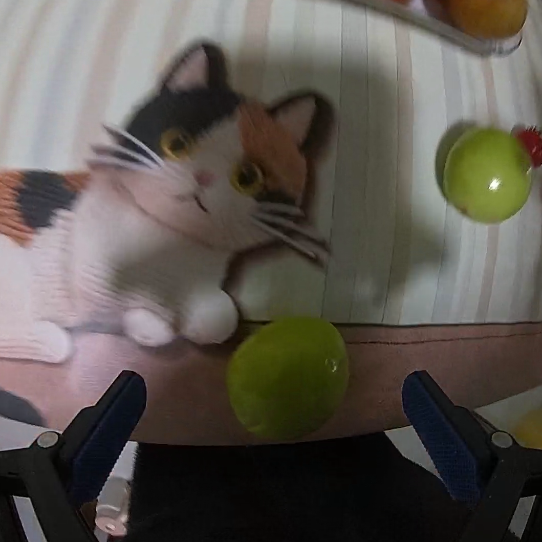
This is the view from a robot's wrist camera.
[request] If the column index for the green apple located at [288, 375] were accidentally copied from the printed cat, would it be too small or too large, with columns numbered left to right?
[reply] Too small
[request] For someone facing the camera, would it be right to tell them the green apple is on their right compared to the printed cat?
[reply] No
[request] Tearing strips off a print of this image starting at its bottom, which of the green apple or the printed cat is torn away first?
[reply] The green apple
